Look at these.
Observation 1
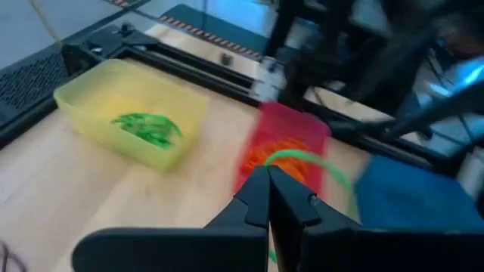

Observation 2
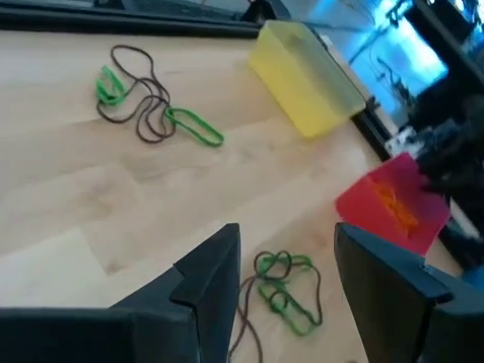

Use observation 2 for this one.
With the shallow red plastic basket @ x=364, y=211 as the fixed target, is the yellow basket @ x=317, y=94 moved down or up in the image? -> Down.
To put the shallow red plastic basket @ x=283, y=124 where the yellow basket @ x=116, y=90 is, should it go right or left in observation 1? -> Left.
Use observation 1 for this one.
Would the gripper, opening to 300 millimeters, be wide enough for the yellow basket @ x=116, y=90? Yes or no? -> Yes.
